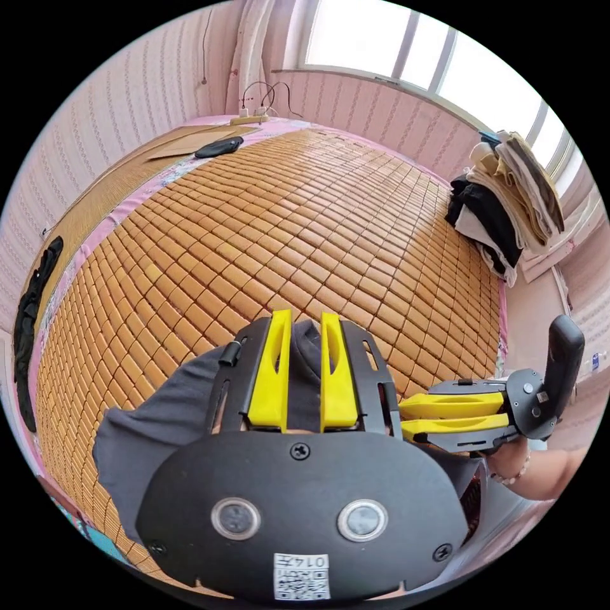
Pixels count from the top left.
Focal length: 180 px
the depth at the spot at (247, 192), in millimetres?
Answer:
312 millimetres
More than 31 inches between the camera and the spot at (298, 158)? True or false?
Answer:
False
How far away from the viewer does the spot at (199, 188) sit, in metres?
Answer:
0.316 metres
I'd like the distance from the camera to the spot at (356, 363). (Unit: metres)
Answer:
0.082 metres
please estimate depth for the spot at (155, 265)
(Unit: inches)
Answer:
8.9 inches
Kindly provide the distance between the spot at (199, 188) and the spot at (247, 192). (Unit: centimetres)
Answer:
13.6 centimetres
